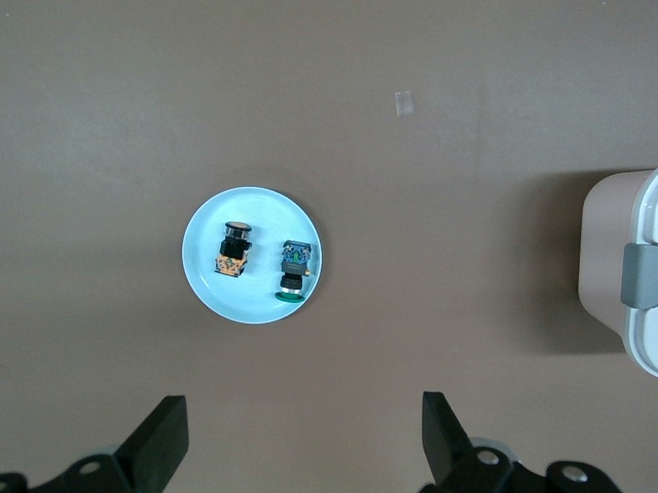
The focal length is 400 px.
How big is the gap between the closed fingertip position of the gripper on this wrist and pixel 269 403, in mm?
455

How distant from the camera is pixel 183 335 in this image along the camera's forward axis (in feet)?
1.85

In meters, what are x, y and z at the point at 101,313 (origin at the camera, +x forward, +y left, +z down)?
(0.561, 0.328, 0.089)

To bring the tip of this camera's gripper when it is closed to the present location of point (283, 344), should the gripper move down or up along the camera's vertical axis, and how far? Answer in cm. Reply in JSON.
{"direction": "down", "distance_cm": 7.1}

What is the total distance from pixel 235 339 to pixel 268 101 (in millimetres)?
327

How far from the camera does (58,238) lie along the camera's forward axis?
1.775 feet

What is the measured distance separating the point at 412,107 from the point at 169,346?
46.8 centimetres

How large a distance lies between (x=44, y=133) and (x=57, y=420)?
1.373ft

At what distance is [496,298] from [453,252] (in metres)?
0.09

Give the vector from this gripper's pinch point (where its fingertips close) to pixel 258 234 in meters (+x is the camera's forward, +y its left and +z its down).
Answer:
(0.371, 0.088, -0.084)

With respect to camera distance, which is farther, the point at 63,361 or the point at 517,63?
the point at 63,361

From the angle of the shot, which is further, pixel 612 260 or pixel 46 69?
pixel 46 69

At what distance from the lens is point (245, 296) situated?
1.804 feet

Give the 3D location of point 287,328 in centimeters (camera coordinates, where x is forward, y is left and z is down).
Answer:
(56.0, 6.3, 10.9)

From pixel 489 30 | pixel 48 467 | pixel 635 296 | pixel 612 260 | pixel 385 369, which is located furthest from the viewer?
pixel 48 467

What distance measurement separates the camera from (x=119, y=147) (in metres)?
0.52

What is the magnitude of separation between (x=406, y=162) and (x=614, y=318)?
300mm

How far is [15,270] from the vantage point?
21.67 inches

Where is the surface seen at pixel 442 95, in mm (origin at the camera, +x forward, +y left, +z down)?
(499, -139, -196)

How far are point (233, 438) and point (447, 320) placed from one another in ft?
1.18

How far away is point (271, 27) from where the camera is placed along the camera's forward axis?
1.597 feet

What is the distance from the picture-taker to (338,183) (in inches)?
20.54

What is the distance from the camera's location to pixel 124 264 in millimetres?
547

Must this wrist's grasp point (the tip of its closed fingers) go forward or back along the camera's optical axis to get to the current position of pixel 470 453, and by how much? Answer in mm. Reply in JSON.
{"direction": "back", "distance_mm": 56}

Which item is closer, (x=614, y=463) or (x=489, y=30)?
(x=489, y=30)

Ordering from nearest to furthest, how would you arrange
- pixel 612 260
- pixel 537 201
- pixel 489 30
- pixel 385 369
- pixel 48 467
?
pixel 612 260 → pixel 489 30 → pixel 537 201 → pixel 385 369 → pixel 48 467

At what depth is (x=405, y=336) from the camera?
0.56 meters
